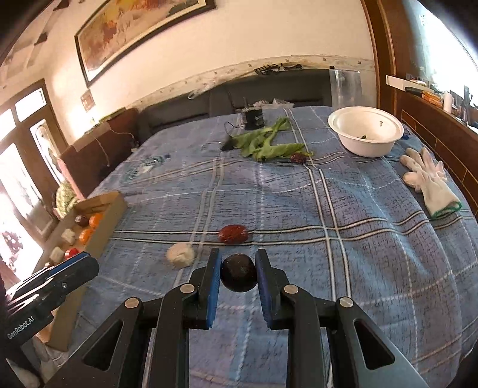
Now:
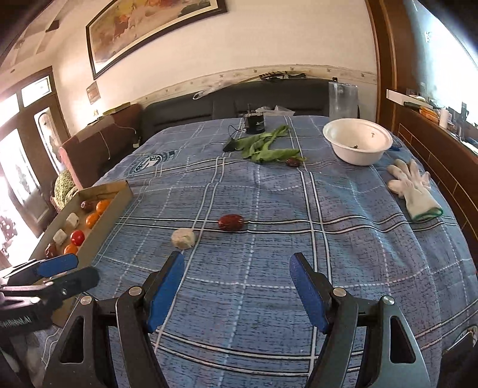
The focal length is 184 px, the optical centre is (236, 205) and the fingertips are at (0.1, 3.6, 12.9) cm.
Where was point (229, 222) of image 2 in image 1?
[231, 235]
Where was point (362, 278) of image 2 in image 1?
[385, 292]
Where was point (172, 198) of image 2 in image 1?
[168, 207]
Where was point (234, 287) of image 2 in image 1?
[240, 312]
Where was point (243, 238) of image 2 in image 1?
[248, 252]
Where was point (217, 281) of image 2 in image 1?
[221, 305]
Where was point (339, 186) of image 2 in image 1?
[352, 184]
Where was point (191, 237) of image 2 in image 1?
[190, 254]
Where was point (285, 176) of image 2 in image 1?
[291, 175]
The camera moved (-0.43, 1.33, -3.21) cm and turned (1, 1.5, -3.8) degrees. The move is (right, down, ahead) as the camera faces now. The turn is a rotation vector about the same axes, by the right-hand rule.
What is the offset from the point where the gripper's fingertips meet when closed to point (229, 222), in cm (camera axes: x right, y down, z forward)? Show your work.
Match in image 1: (231, 235)
Lens distortion: small
Corrected for the turn = (231, 235) rotated by (-1, -1.5, 3.8) degrees = (224, 238)
Shift in y = 238 - 222 = 16 px
Pixels from centre = 238 - 205 = 33 px
Depth = (focal length * move down - pixels from centre * move ahead) / shift = (184 * 1.33 - 33 * (-3.21)) / 16 = (244.72 - (-105.93)) / 16 = 350.65 / 16 = 21.9 cm
Right of the camera = (x - centre x) * depth / focal length = (229 - 236) * 21.9 / 184 = -0.8 cm
Down from the camera = (y - centre y) * depth / focal length = (222 - 205) * 21.9 / 184 = 2.0 cm
Offset = (right, down, depth) - fingertips = (-0.8, 2.0, 21.9) - (0.1, 3.6, 12.9) = (-0.9, -1.6, 9.0) cm
Between the fingers? no
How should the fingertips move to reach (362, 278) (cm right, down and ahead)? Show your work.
Match in image 1: (385, 292)
Lens distortion: too large to triangulate
Depth ~ 14.4 cm
Right of the camera ~ 12.9 cm
Down from the camera ~ 7.4 cm
Offset = (right, down, depth) - fingertips = (12.9, 7.4, 14.4) - (0.1, 3.6, 12.9) = (12.8, 3.8, 1.5) cm
Between the fingers? no
